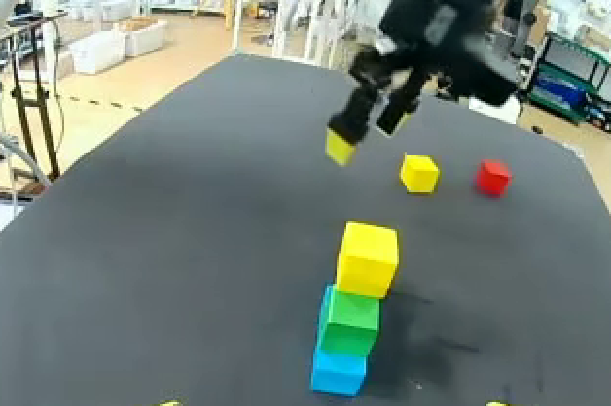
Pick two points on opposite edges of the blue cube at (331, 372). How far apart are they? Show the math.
Physical span ~ 3.3 cm
Endpoints: (311, 369), (365, 378)
Span in the image = sqrt((365 - 311)**2 + (378 - 369)**2) = 55 px
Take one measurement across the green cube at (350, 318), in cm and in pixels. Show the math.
Physical span ~ 3.6 cm
Endpoints: (343, 353), (355, 294)
Span in the image = sqrt((355 - 343)**2 + (353 - 294)**2) = 60 px
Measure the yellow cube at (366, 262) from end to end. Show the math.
Physical span ~ 4.0 cm
Endpoints: (362, 293), (373, 226)
Span in the image = sqrt((373 - 362)**2 + (293 - 226)**2) = 68 px
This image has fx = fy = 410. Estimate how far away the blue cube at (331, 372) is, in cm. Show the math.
Depth = focal length * physical span / span in the image = 410 * 3.3 / 55 = 24.6 cm
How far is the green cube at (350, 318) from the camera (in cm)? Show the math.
Depth = focal length * physical span / span in the image = 410 * 3.6 / 60 = 24.6 cm
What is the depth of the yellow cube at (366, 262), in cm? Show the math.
Depth = focal length * physical span / span in the image = 410 * 4.0 / 68 = 24.1 cm
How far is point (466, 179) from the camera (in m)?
0.491
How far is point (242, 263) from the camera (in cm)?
32.5
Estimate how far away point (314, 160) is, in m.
0.455
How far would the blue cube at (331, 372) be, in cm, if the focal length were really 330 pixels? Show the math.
Depth = focal length * physical span / span in the image = 330 * 3.3 / 55 = 19.8 cm
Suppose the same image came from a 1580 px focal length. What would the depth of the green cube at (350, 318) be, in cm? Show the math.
Depth = focal length * physical span / span in the image = 1580 * 3.6 / 60 = 94.8 cm
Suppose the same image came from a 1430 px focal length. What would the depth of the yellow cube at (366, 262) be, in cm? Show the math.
Depth = focal length * physical span / span in the image = 1430 * 4.0 / 68 = 84.1 cm
